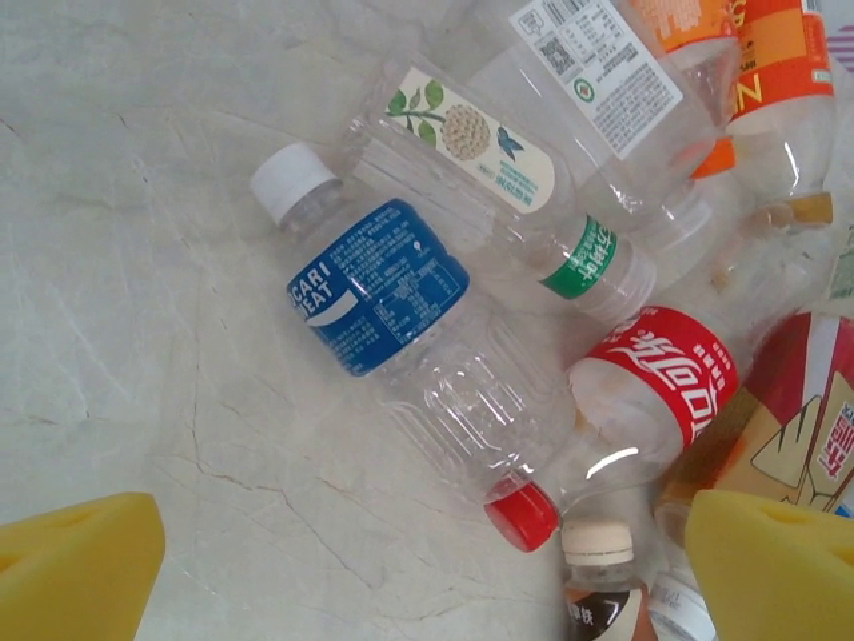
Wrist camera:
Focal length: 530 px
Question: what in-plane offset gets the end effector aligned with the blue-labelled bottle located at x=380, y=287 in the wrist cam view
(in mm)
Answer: Move 14mm to the left and 1mm up.

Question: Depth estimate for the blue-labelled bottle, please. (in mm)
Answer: It's about 188mm away.

